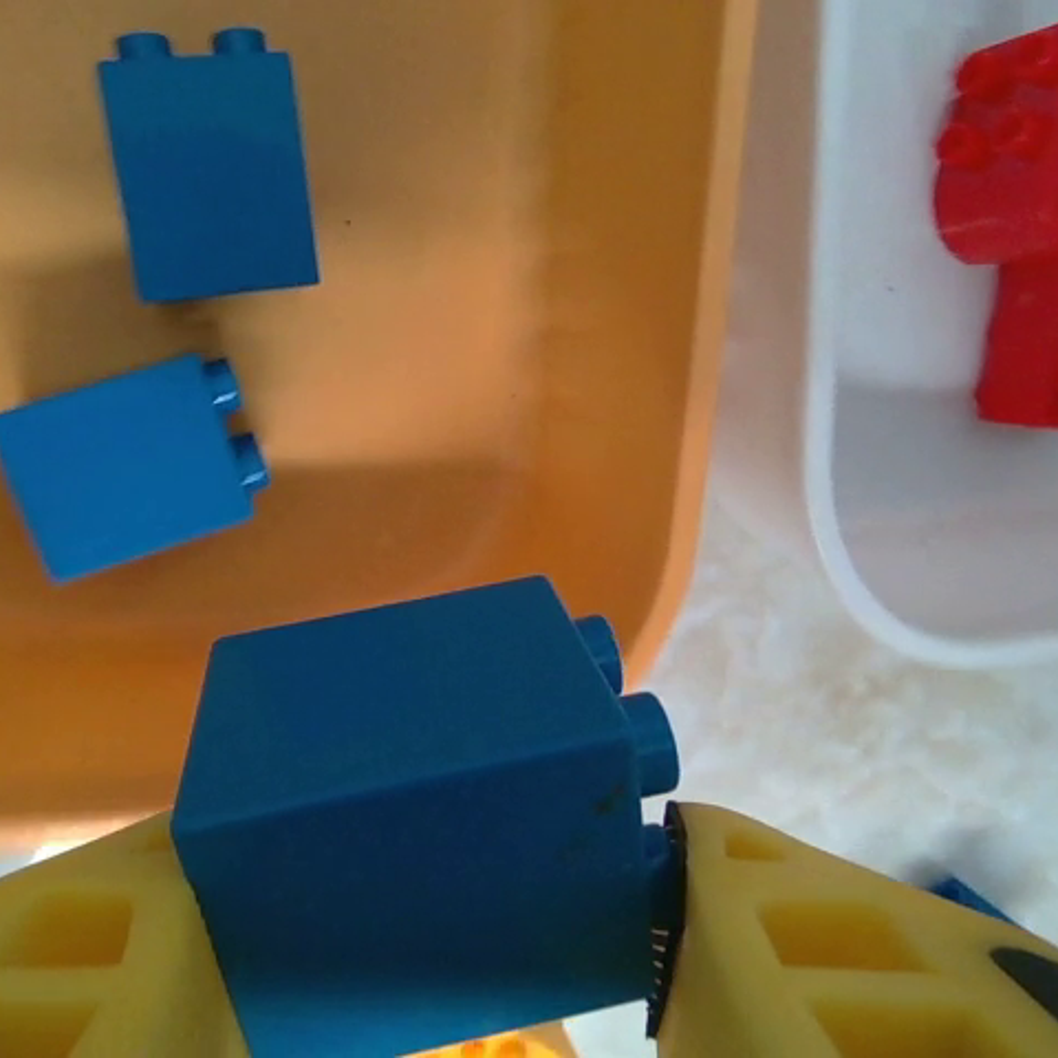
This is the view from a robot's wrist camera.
Find the true width of the blue brick at pixel (x=124, y=468). Roughly is fine.

4cm

Quick one: the blue lego at pixel (x=417, y=849) or the blue brick at pixel (x=124, y=468), which is farther out from the camera?

the blue brick

